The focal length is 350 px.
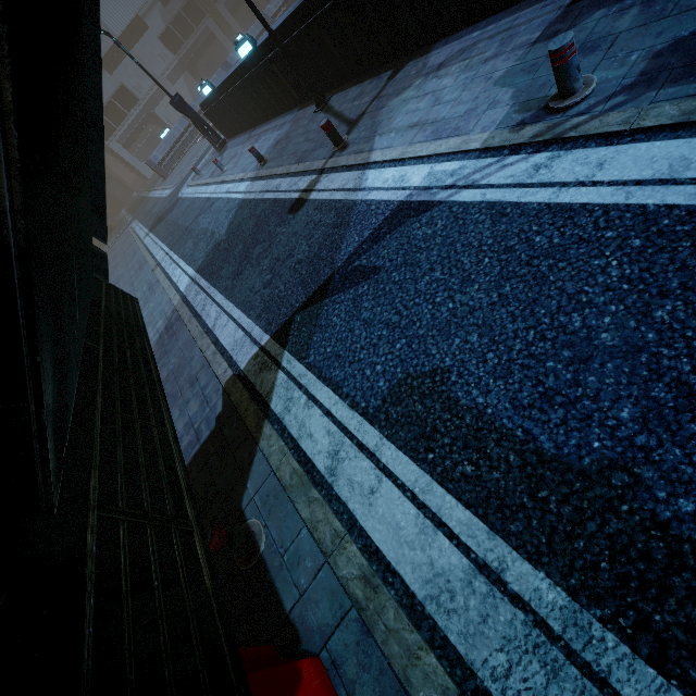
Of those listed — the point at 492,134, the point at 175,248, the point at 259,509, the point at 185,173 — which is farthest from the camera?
the point at 185,173

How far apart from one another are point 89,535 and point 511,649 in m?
2.27

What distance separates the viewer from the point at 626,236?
275 cm

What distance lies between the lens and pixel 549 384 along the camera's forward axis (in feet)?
8.43

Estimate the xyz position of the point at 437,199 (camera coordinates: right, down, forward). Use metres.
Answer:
(1.17, -1.94, 4.55)

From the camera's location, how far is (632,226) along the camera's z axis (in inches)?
109

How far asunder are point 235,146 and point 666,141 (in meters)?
18.2

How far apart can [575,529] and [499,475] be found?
518 millimetres

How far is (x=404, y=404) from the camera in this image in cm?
330

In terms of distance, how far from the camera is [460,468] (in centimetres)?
268

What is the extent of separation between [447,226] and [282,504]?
11.9 feet

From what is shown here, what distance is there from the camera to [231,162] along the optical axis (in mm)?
15562

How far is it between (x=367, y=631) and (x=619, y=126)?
15.9 feet

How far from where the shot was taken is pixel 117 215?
57.8 metres

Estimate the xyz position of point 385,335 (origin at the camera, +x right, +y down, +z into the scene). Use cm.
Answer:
(42, -14, 392)

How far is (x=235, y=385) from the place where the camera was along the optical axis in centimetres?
545

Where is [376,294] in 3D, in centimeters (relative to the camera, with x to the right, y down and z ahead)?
(36, -68, 438)

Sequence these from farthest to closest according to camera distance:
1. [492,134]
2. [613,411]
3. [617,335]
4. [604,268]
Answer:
1. [492,134]
2. [604,268]
3. [617,335]
4. [613,411]

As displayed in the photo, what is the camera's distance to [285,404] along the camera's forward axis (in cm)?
446

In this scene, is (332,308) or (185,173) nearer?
(332,308)

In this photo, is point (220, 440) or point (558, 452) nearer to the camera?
point (558, 452)

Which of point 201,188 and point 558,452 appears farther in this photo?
point 201,188

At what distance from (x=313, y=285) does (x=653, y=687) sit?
5.04m
